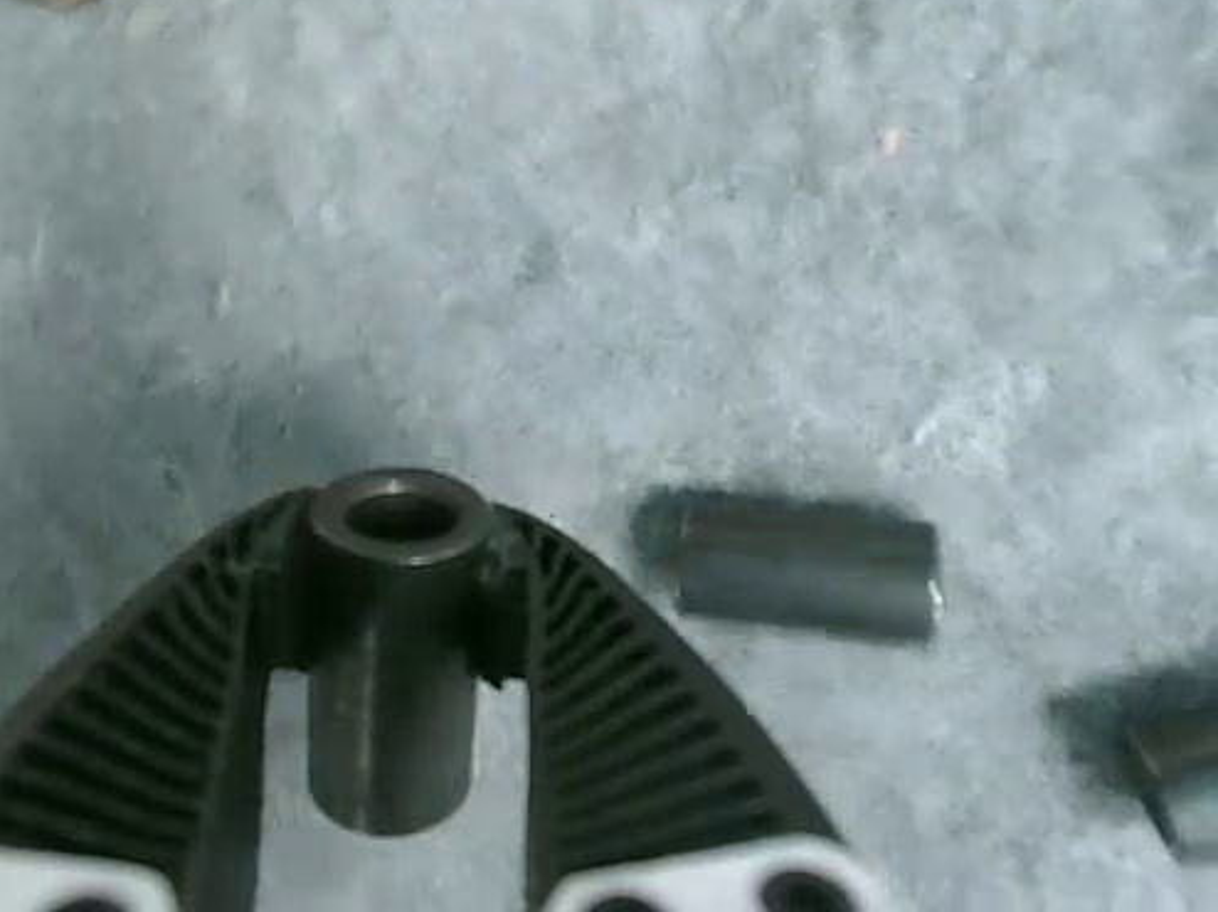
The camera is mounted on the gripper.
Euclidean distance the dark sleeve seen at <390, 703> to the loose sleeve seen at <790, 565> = 64 millimeters
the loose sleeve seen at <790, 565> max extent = 33 millimeters
